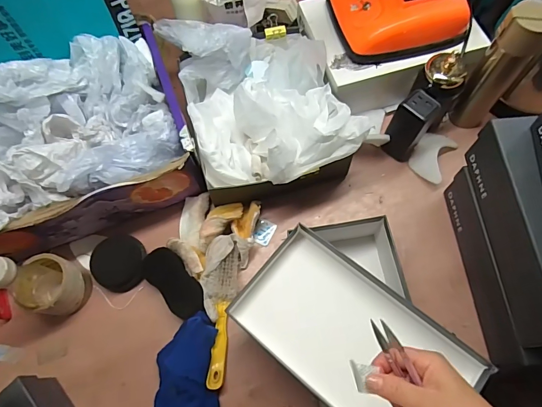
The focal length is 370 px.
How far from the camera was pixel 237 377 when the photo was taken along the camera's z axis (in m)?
0.582

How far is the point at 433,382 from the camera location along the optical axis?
0.342 metres

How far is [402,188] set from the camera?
0.694 metres

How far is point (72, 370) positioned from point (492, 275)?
2.169 feet

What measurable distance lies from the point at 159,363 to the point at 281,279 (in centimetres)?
24.1

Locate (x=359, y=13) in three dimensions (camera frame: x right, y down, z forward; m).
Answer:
(0.152, -0.327, 0.651)

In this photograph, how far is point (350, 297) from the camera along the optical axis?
54.2 centimetres

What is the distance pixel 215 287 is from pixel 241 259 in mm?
65

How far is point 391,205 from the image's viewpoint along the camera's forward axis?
27.13 inches

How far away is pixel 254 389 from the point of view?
577 mm

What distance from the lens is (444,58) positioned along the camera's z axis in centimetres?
61.4

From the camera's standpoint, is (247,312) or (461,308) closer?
(247,312)

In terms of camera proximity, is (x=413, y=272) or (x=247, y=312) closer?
(x=247, y=312)

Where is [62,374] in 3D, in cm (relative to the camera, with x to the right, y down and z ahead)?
(-33.0, 27.1, 58.2)

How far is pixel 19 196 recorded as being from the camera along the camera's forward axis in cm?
55.9

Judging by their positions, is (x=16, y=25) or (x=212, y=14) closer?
(x=16, y=25)

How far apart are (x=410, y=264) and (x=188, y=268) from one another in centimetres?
38.3

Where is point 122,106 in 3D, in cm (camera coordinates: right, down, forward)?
(-24.7, -16.1, 62.2)

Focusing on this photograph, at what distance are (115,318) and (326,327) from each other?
347 mm

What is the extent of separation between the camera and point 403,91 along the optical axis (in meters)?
0.722

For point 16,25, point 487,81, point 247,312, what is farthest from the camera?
point 487,81

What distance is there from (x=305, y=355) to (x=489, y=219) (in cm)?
33.3

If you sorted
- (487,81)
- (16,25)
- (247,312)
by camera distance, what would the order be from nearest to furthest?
(247,312) → (16,25) → (487,81)
